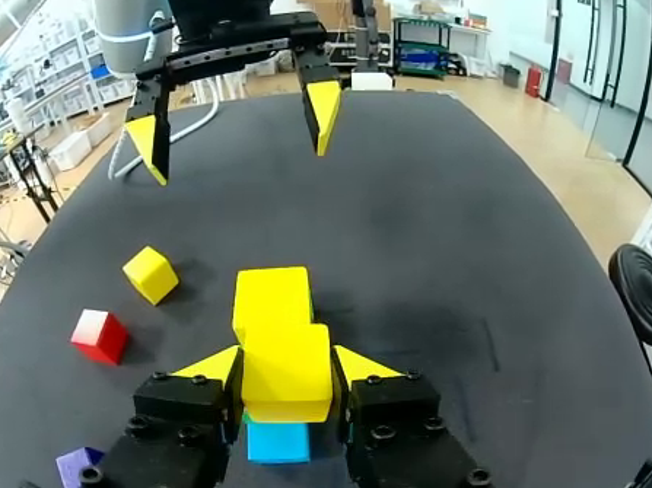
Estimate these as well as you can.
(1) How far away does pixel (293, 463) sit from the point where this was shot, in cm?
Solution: 14.2 cm
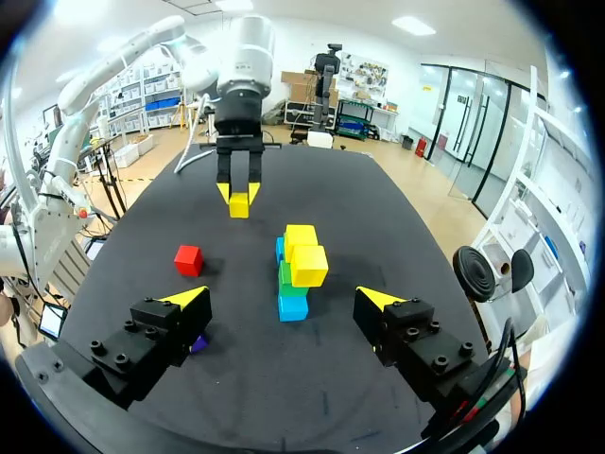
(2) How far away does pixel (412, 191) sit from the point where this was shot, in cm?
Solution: 222.1 cm
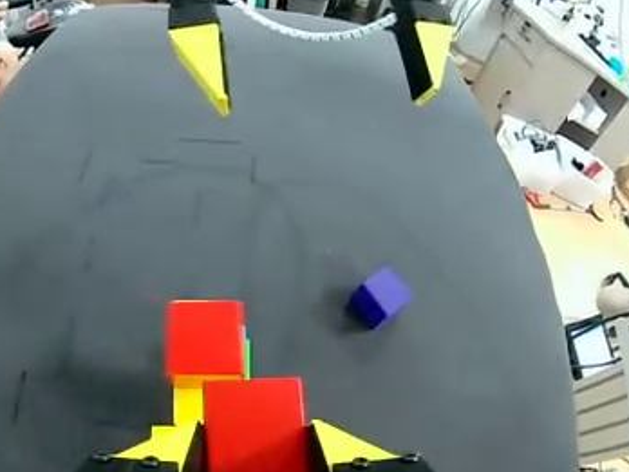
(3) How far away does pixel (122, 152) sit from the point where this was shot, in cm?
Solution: 33.3 cm
